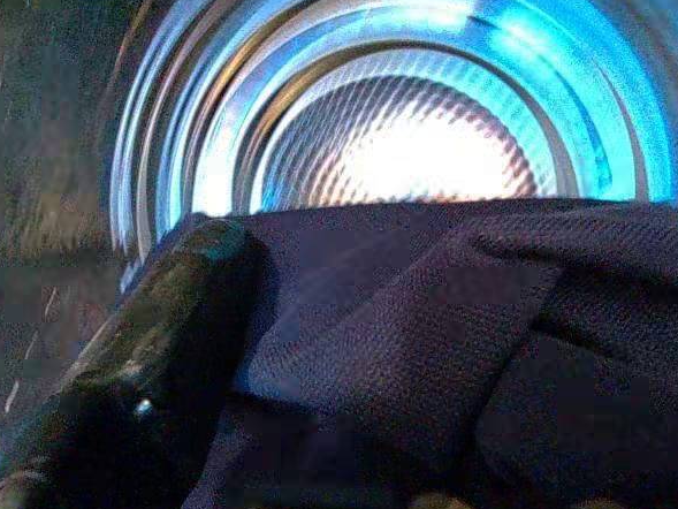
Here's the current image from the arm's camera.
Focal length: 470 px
The depth of the spot at pixel (328, 63) exceeds that of the dark navy garment near (462, 342) by 39.5 cm.
Of the spot at pixel (548, 382) and the spot at pixel (86, 69), the one nearer the lens is the spot at pixel (548, 382).
Looking through the camera, the spot at pixel (536, 166) is about 40.9 cm away.
